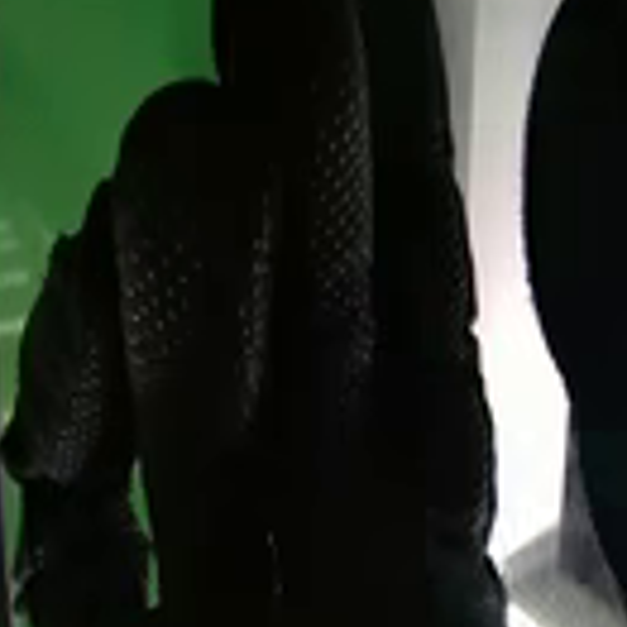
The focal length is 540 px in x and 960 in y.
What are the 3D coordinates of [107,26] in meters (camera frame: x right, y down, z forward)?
(-0.452, -0.354, 1.170)

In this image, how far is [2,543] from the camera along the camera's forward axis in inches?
15.11

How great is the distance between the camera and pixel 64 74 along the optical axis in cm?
112.6

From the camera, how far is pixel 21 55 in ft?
3.519

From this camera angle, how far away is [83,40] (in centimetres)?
114.3

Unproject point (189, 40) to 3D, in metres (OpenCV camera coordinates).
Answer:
(-0.299, -0.367, 1.289)

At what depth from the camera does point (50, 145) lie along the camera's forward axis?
1.122 metres

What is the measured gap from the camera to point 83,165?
116.5 centimetres

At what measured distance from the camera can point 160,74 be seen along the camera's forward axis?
4.108ft

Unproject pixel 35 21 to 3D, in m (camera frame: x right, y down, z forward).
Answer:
(-0.571, -0.338, 1.084)

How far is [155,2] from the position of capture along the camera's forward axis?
48.42 inches

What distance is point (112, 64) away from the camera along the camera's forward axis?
118.4 cm
